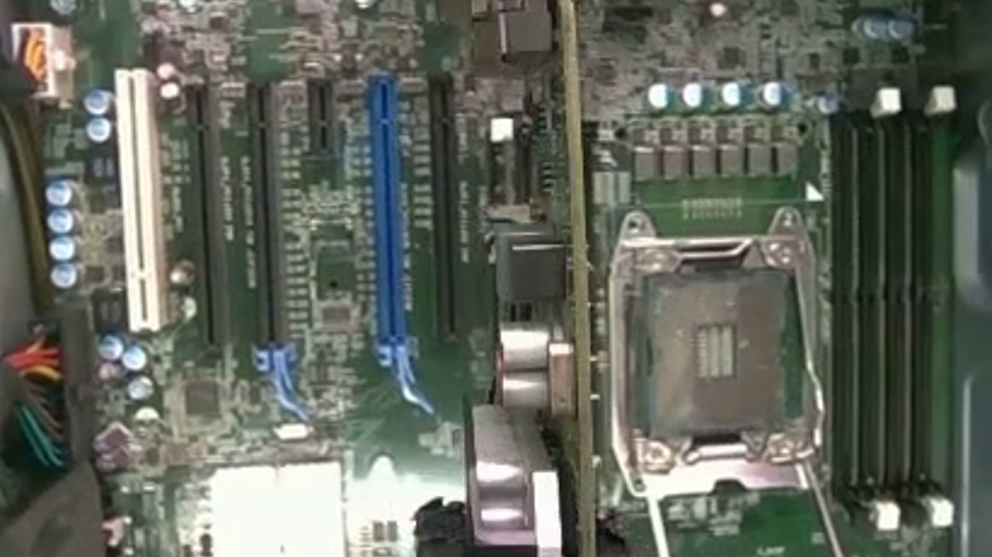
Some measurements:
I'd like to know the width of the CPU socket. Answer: 0.073 m
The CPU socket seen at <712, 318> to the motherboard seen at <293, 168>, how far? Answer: 0.157 m
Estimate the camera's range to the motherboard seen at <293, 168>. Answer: 0.328 m
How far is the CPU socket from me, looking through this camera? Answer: 0.341 m
